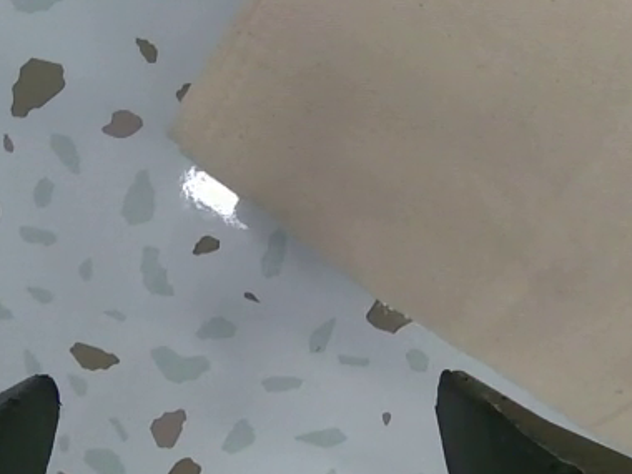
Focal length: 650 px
range to pixel (626, 127): 7.4 in
pixel (120, 326) distance to camera: 9.3 in
depth order pixel (489, 17) vs pixel (529, 431) - farther: pixel (489, 17)
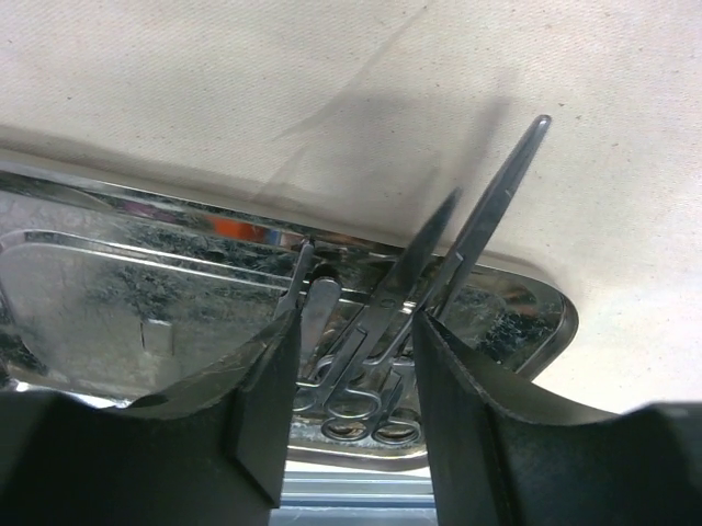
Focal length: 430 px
range to pixel (608, 118): 4.3 in
pixel (593, 172) distance to camera: 4.8 in
depth order pixel (642, 231) vs pixel (505, 103) - farther: pixel (642, 231)
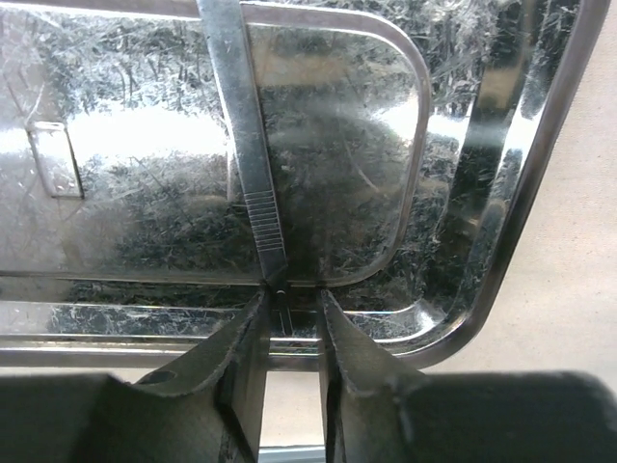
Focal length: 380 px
range to pixel (281, 102): 4.4 in
pixel (502, 136) distance to camera: 4.6 in
